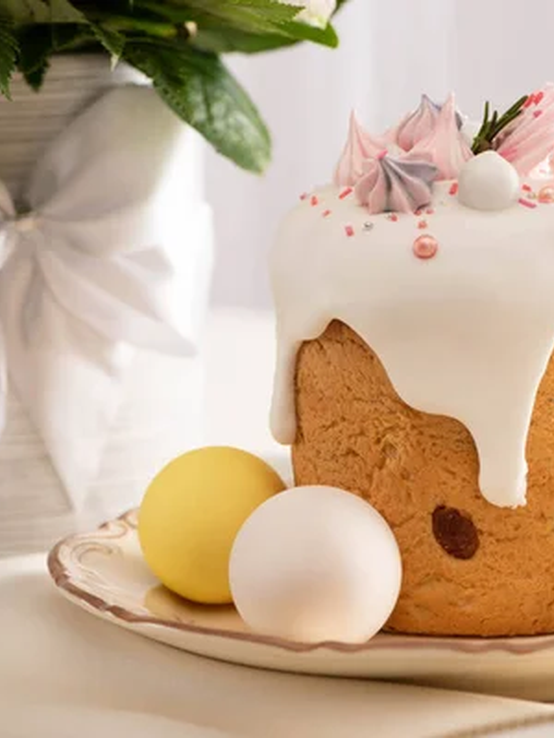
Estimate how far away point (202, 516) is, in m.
0.705
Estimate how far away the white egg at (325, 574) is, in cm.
65.2
